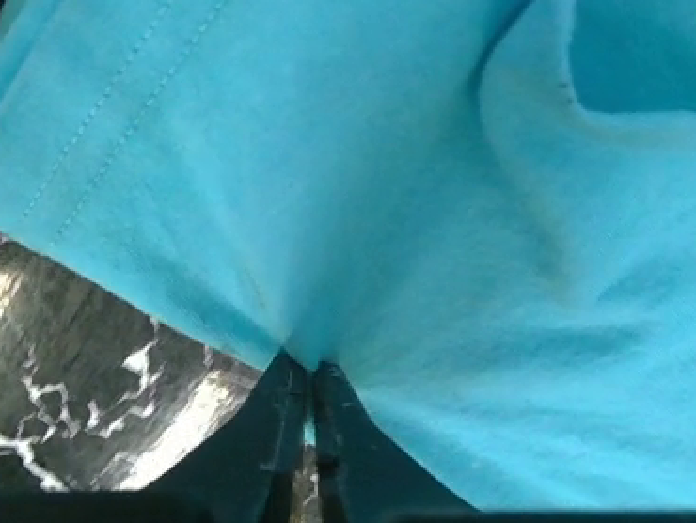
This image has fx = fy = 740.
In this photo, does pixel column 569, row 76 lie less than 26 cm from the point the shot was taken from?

Yep

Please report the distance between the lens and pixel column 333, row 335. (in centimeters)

13.6 cm

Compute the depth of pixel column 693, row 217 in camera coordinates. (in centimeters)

12.3 cm

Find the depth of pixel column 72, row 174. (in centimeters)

12.0 cm

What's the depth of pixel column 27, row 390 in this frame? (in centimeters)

16.1 cm

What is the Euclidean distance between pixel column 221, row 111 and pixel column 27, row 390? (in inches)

3.4 in

